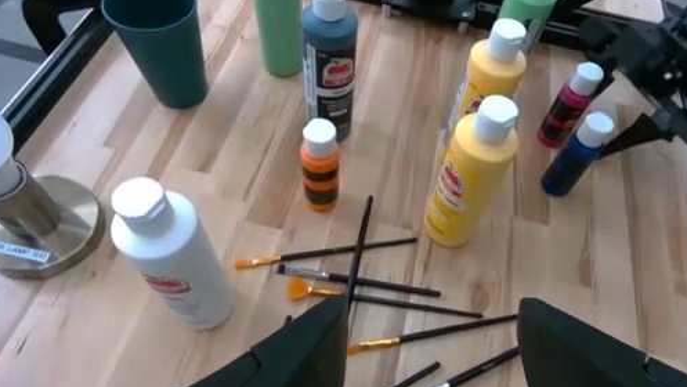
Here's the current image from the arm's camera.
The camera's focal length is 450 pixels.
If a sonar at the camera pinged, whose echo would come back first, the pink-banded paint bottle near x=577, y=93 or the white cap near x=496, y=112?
The white cap.
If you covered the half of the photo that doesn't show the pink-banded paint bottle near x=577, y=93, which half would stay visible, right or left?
Right.
